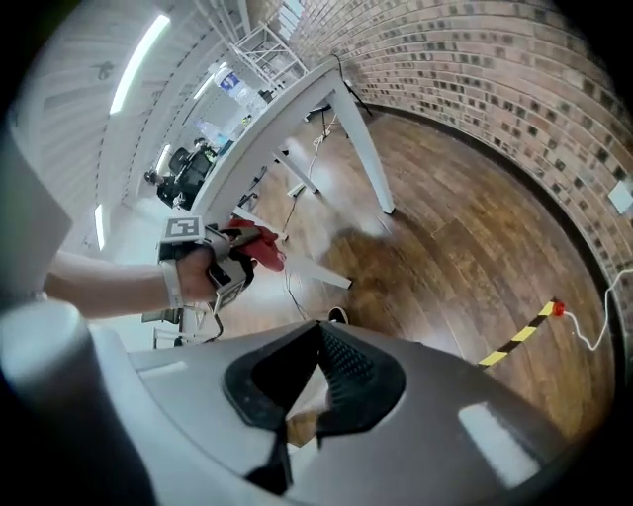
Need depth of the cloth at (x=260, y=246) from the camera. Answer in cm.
Around 30.3 cm.

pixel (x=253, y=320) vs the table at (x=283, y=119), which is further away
Pixel (x=253, y=320).

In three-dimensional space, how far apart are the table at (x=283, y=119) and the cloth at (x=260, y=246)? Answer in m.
Around 0.290 m.

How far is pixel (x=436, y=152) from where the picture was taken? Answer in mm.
Around 748 mm.

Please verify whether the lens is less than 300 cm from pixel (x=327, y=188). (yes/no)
Yes.

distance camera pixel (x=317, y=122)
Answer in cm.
Around 203.5 cm.

